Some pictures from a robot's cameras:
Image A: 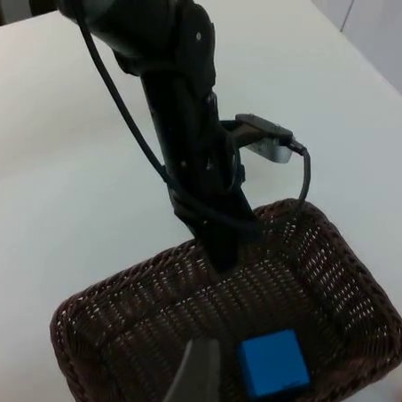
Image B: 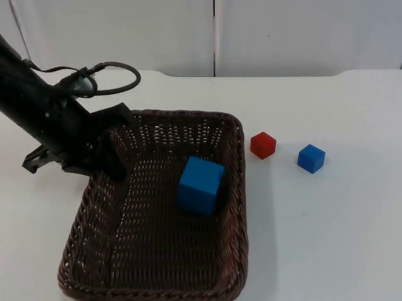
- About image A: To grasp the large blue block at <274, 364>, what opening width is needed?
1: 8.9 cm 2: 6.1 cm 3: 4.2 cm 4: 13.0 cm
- 2: 6.1 cm
